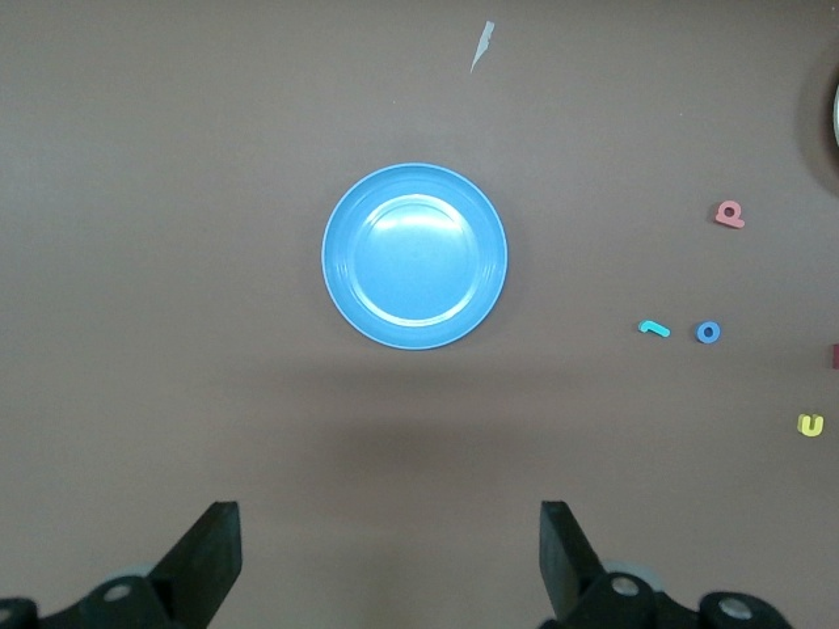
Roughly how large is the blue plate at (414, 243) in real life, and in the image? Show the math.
True size ≈ 19.8 cm
Edges: (414, 164), (414, 349)
Apparent size = 349 − 164 = 185 px
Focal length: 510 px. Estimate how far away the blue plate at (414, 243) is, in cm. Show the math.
Distance from the camera = focal length × true size / apparent size = 510 × 19.8 / 185 = 54.6 cm
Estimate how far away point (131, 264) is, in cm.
56.9
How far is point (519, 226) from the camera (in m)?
0.56
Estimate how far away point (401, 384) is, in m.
0.58
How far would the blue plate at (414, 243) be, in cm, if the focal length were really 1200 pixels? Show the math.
Distance from the camera = focal length × true size / apparent size = 1200 × 19.8 / 185 = 128.4 cm
